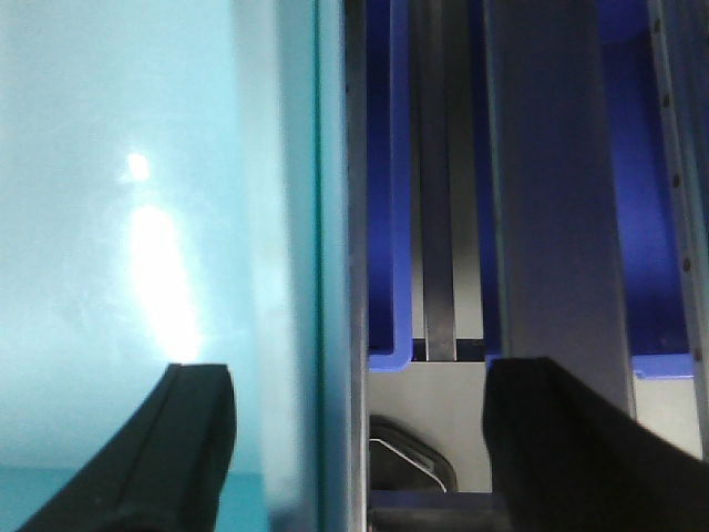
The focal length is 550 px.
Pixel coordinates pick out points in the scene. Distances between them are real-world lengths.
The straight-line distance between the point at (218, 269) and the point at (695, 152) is 204 millimetres.
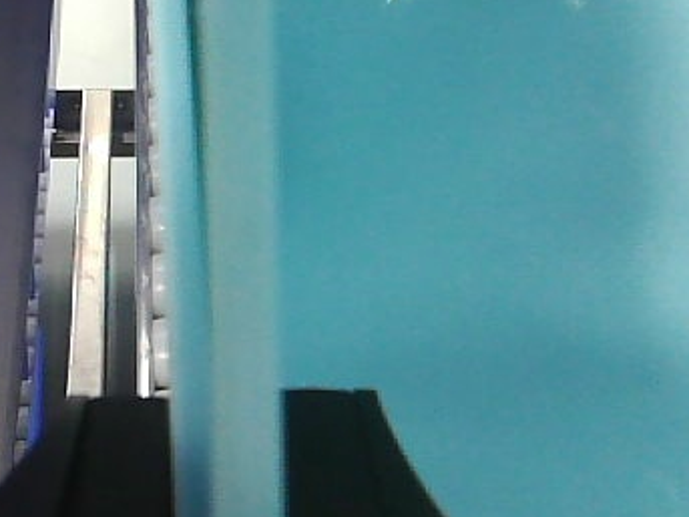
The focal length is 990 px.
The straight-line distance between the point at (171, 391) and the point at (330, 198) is 162 millimetres.
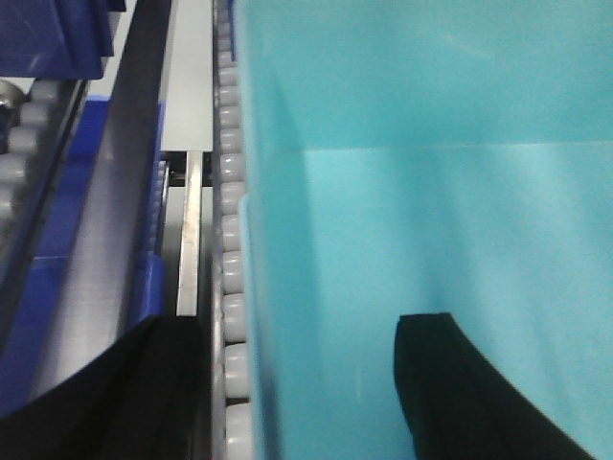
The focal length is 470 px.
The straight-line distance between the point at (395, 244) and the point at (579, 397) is 103 millimetres.
